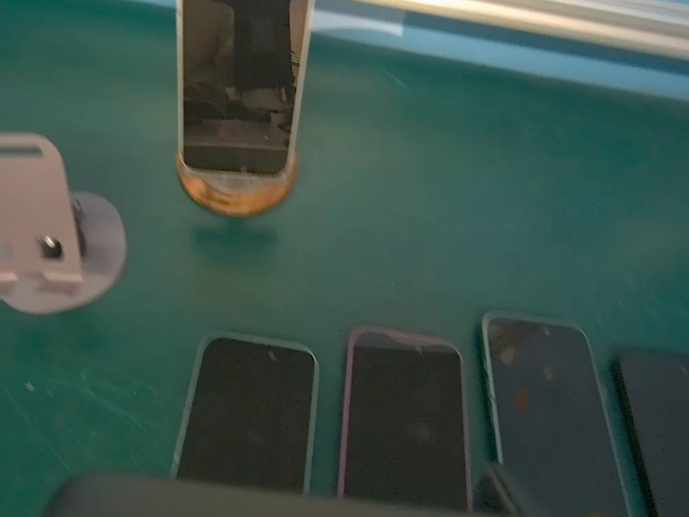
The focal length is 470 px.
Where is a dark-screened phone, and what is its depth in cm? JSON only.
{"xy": [244, 28], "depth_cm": 25.7}
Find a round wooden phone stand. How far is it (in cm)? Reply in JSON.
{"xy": [239, 200], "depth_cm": 33.6}
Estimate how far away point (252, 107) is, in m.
0.281
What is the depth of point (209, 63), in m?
0.266
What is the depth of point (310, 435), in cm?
26.1
